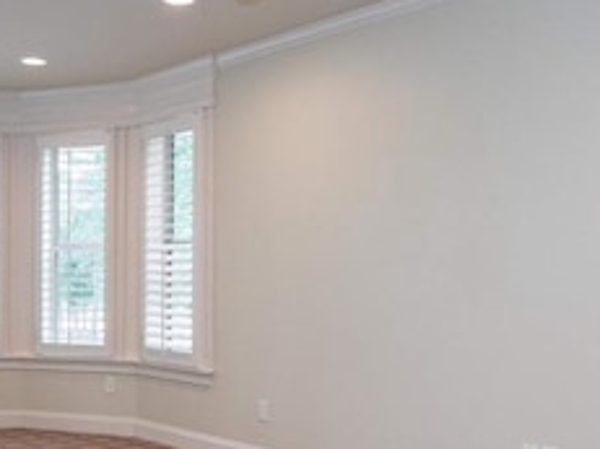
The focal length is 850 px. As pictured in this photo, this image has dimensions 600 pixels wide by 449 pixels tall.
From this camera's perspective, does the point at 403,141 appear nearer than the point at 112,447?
Yes

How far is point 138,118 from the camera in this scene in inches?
251

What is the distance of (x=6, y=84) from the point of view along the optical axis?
255 inches

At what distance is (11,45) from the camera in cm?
534

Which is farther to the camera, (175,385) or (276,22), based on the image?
(175,385)

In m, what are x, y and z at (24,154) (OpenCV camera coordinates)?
(-2.21, -0.55, 6.75)

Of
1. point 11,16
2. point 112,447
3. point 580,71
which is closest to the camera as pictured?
point 580,71

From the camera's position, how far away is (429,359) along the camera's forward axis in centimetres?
443

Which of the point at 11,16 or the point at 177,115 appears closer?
the point at 11,16

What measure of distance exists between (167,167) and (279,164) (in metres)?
1.16

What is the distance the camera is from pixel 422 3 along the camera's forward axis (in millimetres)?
4572

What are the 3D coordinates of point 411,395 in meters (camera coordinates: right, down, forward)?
(0.59, 0.92, 4.51)

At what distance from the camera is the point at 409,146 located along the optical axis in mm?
4612

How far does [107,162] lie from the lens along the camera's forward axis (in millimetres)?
6491

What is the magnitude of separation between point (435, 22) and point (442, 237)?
3.66 feet

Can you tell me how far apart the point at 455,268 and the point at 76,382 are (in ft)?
11.5

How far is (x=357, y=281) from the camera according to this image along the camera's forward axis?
4.83 m

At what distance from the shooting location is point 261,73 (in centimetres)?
547

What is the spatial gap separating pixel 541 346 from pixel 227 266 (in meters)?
2.33

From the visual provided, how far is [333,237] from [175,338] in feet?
5.48

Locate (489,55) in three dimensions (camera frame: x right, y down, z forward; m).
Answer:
(0.92, -0.81, 4.28)

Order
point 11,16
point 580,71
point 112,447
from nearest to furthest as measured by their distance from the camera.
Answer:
1. point 580,71
2. point 11,16
3. point 112,447

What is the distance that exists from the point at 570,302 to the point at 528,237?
365 mm
